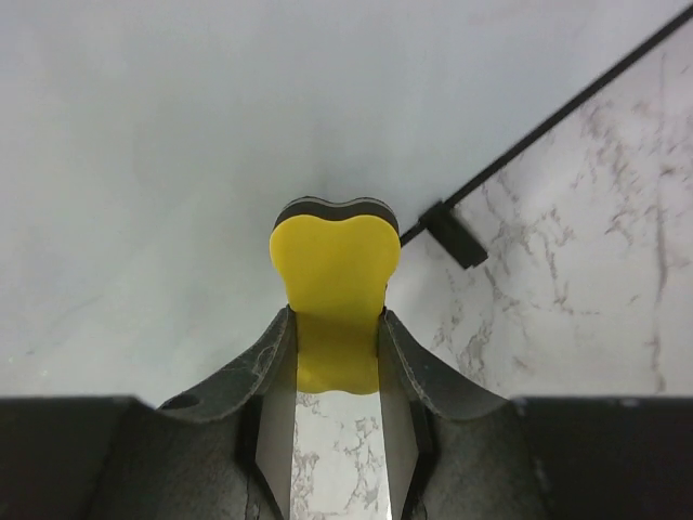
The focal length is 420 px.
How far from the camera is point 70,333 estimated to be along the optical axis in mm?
329

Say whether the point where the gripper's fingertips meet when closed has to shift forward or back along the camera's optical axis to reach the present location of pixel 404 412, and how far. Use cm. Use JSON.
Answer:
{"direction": "back", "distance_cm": 7.3}

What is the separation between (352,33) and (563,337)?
0.730 ft

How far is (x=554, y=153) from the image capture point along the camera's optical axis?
210mm

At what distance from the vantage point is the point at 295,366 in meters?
0.109

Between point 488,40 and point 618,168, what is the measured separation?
0.104m

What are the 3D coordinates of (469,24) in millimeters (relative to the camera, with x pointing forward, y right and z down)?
(246, 73, -139)

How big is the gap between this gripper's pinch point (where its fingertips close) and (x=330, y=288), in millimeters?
23

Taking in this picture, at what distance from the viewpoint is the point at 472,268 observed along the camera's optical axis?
0.212 meters

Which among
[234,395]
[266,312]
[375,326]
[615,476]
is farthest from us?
[266,312]

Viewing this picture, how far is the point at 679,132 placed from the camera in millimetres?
190

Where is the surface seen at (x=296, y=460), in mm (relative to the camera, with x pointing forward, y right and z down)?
(224, -26, 106)

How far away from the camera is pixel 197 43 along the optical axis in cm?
35.5

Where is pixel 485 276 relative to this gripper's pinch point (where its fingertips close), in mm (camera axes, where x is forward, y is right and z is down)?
(60, 72, -13)

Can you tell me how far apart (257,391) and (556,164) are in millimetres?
192

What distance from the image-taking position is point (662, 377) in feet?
0.555

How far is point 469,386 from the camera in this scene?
0.277 feet

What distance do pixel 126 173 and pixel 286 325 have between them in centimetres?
29.6

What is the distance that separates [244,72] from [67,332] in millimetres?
245

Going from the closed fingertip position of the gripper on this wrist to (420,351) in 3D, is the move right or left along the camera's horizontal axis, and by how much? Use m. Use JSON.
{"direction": "right", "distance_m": 0.021}

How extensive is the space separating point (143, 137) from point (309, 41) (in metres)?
0.167

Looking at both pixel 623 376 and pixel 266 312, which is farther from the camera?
pixel 266 312

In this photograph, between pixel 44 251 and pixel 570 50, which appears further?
pixel 44 251

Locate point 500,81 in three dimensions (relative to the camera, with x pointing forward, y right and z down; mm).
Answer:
(231, 86, -99)

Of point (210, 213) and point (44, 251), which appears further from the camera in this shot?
point (44, 251)

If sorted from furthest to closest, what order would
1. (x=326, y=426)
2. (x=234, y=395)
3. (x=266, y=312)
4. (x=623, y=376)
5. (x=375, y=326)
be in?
(x=266, y=312)
(x=326, y=426)
(x=623, y=376)
(x=375, y=326)
(x=234, y=395)

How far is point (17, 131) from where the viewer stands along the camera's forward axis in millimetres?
450
